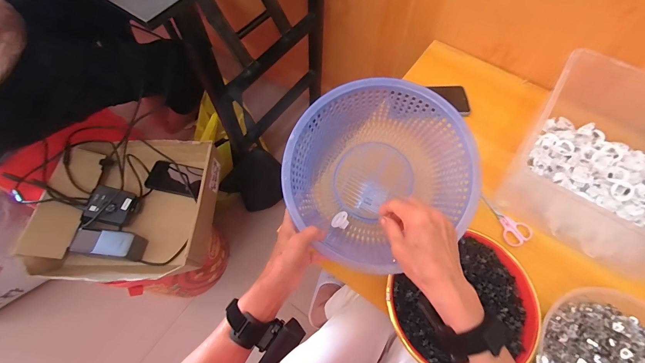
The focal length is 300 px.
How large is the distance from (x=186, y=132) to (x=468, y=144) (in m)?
1.047

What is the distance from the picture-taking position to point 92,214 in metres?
0.628

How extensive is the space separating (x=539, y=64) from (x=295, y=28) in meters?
0.555

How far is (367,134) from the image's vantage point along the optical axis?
21.60 inches

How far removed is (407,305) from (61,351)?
1.072 meters

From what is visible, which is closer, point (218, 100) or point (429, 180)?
point (429, 180)

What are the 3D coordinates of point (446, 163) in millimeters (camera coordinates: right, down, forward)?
(200, -30, 485)

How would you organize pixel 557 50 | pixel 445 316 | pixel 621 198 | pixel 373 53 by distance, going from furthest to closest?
pixel 373 53
pixel 557 50
pixel 621 198
pixel 445 316

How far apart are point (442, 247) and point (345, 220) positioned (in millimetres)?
215

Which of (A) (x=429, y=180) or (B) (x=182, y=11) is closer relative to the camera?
(B) (x=182, y=11)

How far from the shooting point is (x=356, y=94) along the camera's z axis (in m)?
0.464

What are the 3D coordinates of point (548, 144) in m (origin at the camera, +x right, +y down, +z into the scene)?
(0.426, -0.070, 0.569)

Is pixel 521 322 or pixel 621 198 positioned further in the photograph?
pixel 621 198

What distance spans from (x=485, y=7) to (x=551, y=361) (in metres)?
0.647

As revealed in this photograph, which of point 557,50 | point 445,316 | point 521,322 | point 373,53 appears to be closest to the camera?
point 445,316

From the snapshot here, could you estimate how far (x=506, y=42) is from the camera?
654 millimetres

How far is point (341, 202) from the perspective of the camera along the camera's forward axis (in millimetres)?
533

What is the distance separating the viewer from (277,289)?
1.247ft

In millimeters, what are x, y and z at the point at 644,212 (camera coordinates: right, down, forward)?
(544, 52, 508)

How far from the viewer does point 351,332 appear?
54.6 centimetres

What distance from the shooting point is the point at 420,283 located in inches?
12.08

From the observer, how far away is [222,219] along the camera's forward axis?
3.011ft

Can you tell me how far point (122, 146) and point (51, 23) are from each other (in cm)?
27.3
